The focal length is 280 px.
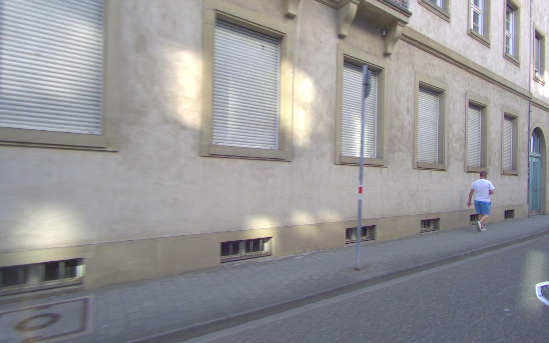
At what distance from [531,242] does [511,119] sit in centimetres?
623

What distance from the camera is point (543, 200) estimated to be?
45.2 ft

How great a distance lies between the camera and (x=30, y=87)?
3.37 m

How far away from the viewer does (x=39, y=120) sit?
135 inches

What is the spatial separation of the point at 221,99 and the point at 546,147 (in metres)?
17.2

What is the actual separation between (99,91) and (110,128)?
0.45 m

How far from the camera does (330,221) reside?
579cm

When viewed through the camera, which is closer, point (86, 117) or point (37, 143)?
point (37, 143)

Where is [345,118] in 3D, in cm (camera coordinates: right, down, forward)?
(153, -116, 622)

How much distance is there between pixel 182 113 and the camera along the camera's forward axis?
4145 millimetres

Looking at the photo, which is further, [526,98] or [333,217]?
[526,98]

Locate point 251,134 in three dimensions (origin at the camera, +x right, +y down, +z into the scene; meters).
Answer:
(-0.45, -0.67, 4.98)

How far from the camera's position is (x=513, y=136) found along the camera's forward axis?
1126 cm

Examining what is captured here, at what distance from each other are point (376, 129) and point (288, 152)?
274 cm

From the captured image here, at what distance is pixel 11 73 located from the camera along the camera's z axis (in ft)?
10.7

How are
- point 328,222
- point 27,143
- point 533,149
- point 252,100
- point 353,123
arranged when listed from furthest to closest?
point 533,149, point 353,123, point 328,222, point 252,100, point 27,143

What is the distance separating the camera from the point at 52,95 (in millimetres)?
3473

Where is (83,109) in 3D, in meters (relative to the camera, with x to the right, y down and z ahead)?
(-2.51, -0.80, 3.65)

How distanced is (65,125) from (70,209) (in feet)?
3.37

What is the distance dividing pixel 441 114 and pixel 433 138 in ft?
2.30

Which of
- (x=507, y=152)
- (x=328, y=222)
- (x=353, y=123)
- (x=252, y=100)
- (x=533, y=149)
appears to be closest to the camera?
(x=252, y=100)

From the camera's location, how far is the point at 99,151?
11.9ft
